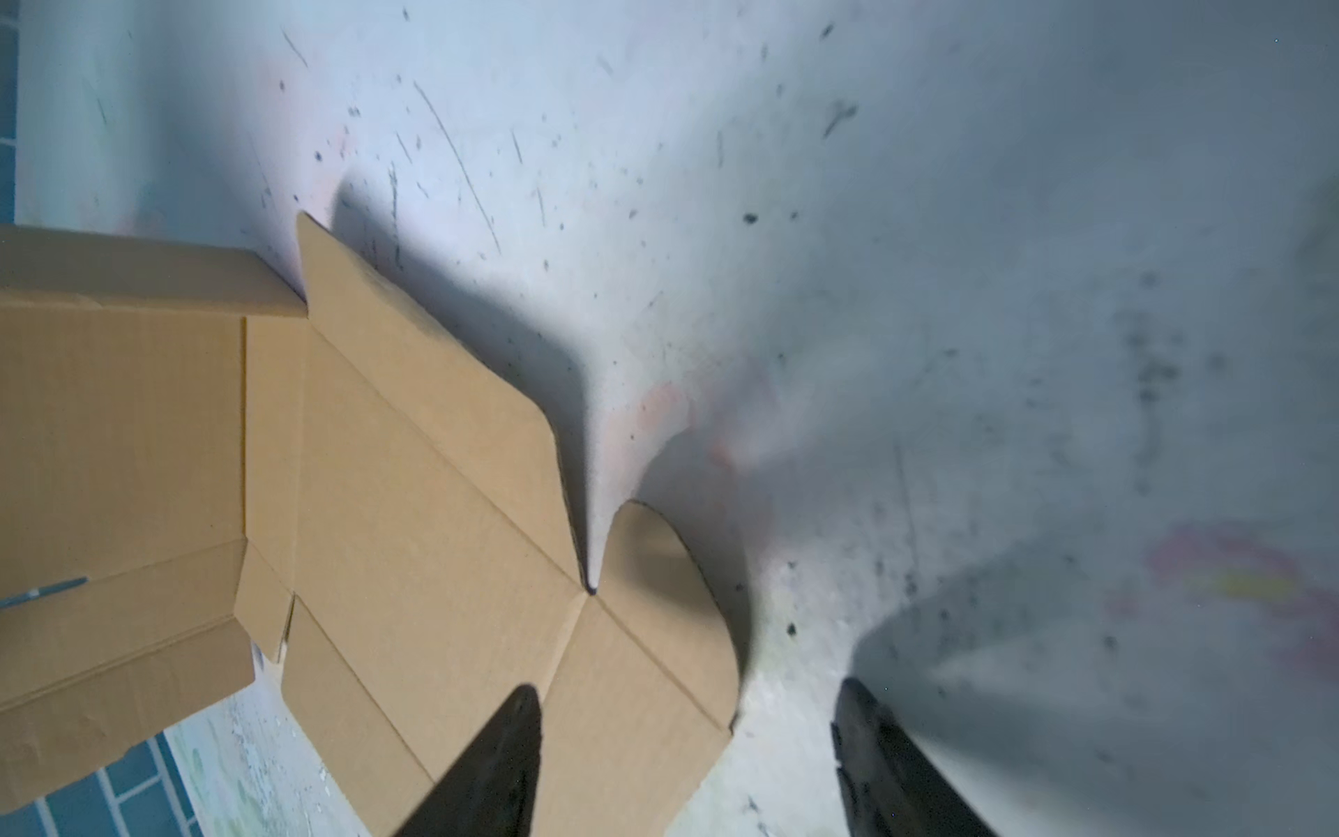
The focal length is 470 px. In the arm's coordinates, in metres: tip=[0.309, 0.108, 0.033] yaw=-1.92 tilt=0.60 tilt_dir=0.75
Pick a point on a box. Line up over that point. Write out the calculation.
Box: at (286, 475)
Spot straight below the gripper: (722, 649)
Gap right in the picture ≈ -0.216 m
Gap up in the picture ≈ 0.008 m
Picture right, in the arm's axes = (cos(yaw), sin(yaw)) = (cos(-1.92), sin(-1.92)) = (-0.342, -0.940)
Picture up, in the arm's axes = (-sin(yaw), cos(yaw)) = (0.940, -0.342)
Move = gap right * picture right + gap up * picture up = -0.216 * (-0.342, -0.940) + 0.008 * (0.940, -0.342) = (0.081, 0.200) m
Target = tip + move = (0.309, 0.108) + (0.081, 0.200) = (0.390, 0.308) m
Length of the move = sqrt(0.081^2 + 0.200^2) = 0.216 m
Already lined up (within 0.02 m)? 0.216 >= 0.02, so no
